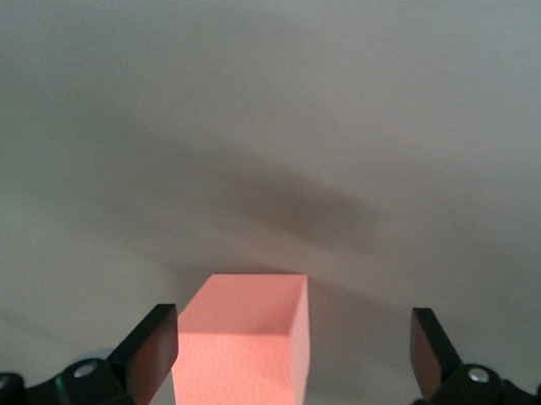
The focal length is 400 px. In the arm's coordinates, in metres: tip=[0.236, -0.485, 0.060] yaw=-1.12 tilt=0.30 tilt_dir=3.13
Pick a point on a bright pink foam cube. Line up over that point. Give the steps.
Bright pink foam cube: pixel (242, 364)
Going straight down, the gripper lands at: (317, 244)
Offset right in the picture ≈ -0.023 m
Offset up in the picture ≈ -0.020 m
Picture right, in the arm's axes = (cos(yaw), sin(yaw)) = (cos(-1.12), sin(-1.12)) = (0.436, -0.900)
Picture up, in the arm's axes = (-sin(yaw), cos(yaw)) = (0.900, 0.436)
Move = offset right × picture right + offset up × picture up = -0.023 × (0.436, -0.900) + (-0.020) × (0.900, 0.436) = (-0.028, 0.012) m
Target = tip + move = (0.236, -0.485) + (-0.028, 0.012) = (0.208, -0.473) m
Length of the move = √((-0.028)² + 0.012²) = 0.030 m
Lined up to begin with (within 0.02 m)? 0.030 ≥ 0.02, so no
